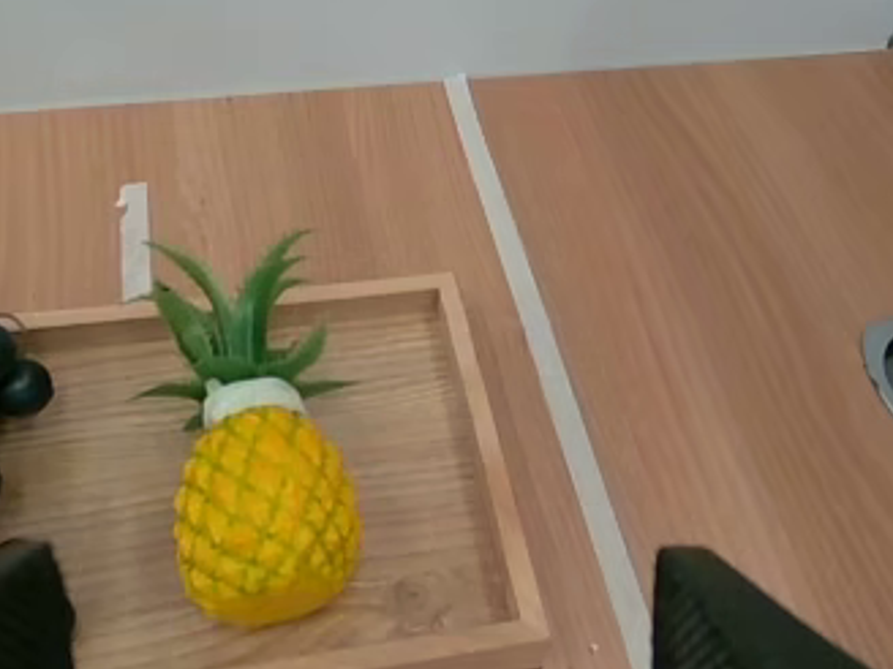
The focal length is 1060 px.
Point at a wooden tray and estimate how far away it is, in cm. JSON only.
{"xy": [439, 602], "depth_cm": 36.3}
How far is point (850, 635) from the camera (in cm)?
37.5
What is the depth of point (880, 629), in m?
0.38
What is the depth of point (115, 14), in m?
0.49
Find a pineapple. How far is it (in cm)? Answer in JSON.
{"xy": [265, 531], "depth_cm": 31.4}
